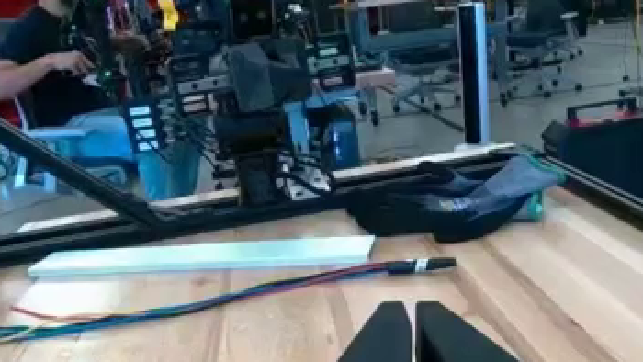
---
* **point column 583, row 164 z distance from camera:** 247.9 centimeters.
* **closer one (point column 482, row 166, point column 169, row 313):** Point column 169, row 313.
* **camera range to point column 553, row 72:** 472.0 centimeters.
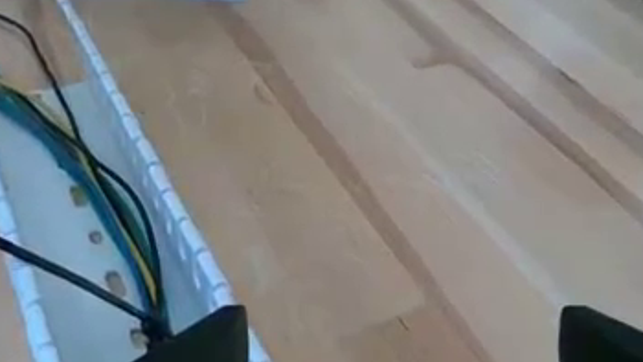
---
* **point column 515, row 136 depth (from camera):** 30.8 centimeters.
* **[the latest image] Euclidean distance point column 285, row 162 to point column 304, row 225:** 4.0 centimeters.
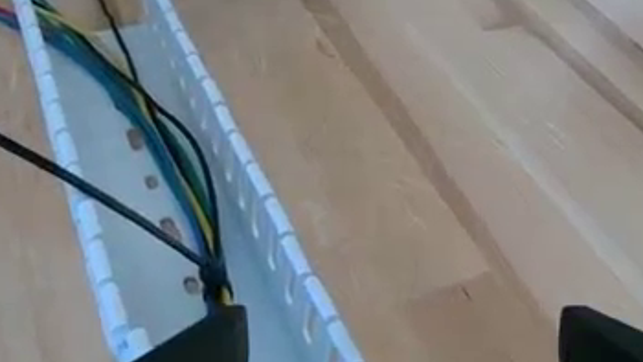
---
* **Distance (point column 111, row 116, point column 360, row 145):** 10.2 centimeters.
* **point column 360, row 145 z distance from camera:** 25.4 centimeters.
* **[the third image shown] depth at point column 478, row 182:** 24.5 centimeters.
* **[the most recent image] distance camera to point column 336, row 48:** 30.3 centimeters.
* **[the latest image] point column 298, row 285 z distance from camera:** 15.3 centimeters.
